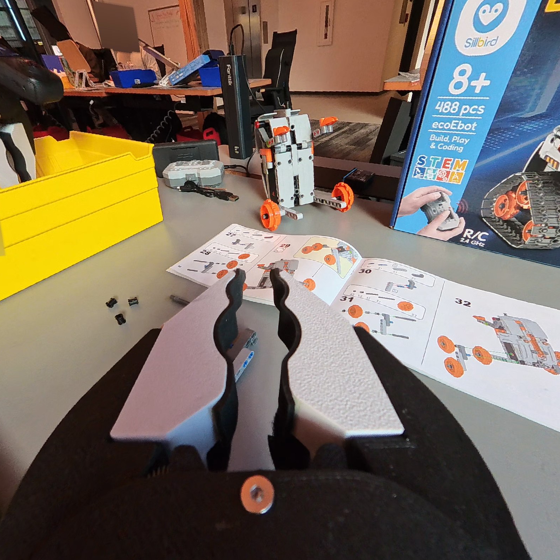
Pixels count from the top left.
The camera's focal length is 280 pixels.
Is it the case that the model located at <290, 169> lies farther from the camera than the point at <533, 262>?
Yes.

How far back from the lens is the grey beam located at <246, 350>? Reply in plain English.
Approximately 21.4 centimeters.

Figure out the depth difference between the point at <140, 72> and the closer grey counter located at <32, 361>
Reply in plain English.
by 210.6 centimeters

